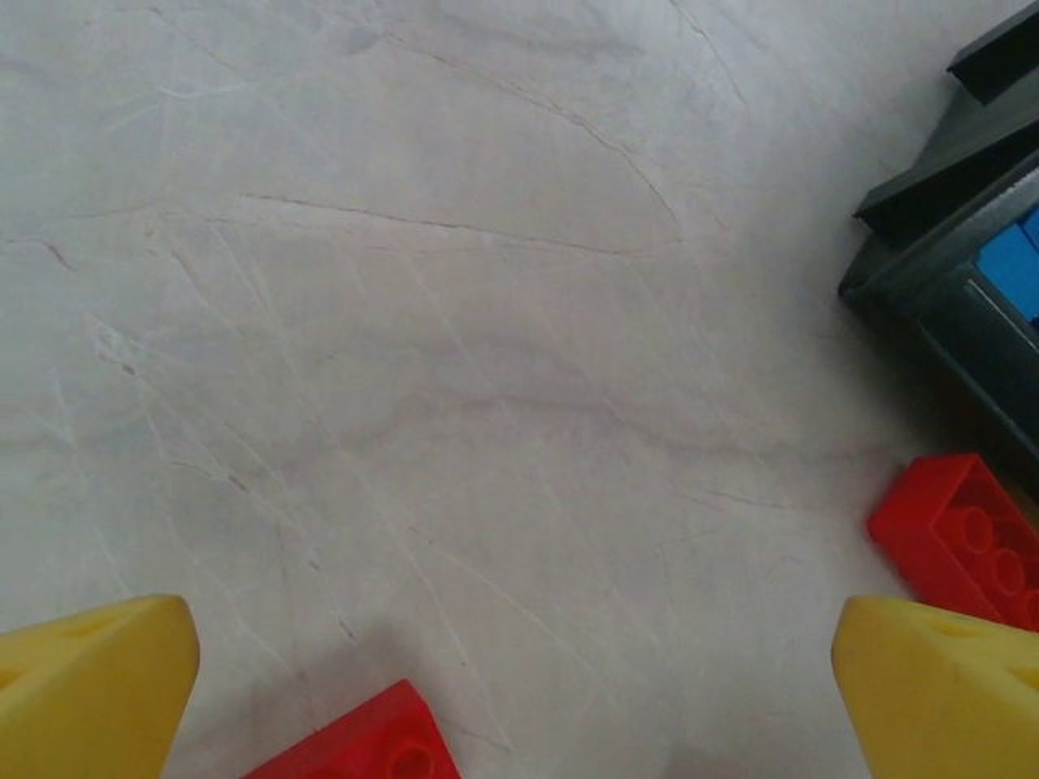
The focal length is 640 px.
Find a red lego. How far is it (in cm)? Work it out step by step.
Position in the image: (961, 542)
Edge pixels: (917, 592), (1020, 511)
Size in the image = √((1020 − 917)² + (592 − 511)²) = 131 px
Physical size ≈ 3.8 cm
Distance = focal length × physical size / size in the image = 640 × 3.8 / 131 = 18.6 cm
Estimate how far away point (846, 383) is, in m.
0.201
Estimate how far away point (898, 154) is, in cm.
23.0
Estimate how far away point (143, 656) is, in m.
0.081
